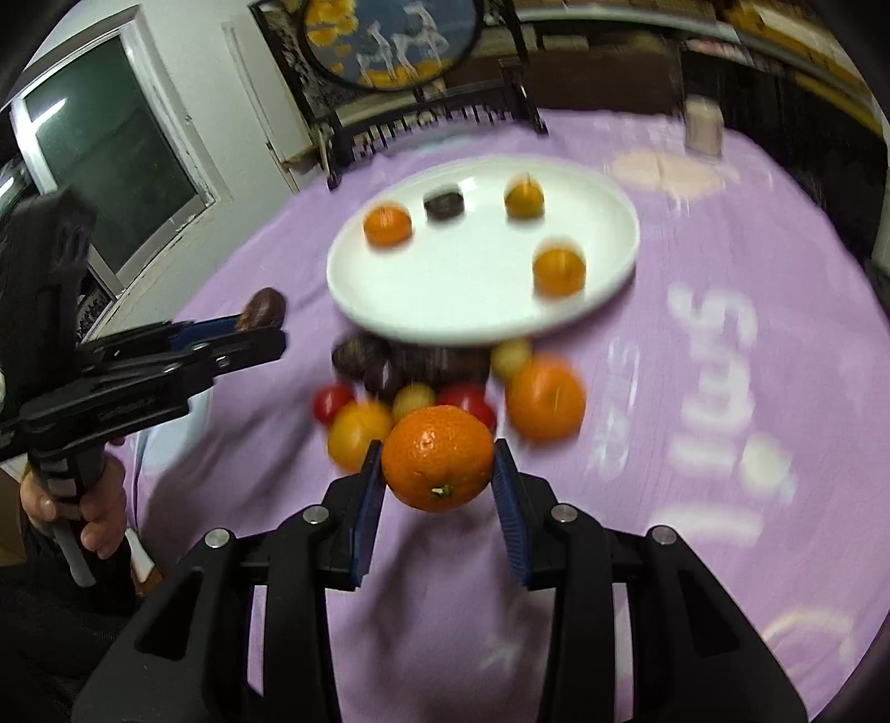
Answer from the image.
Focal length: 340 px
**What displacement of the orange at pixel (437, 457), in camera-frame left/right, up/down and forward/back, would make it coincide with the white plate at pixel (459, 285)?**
Right: 15 millimeters, then up: 86 millimeters, then forward: 152 millimeters

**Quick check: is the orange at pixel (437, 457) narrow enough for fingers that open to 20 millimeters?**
No

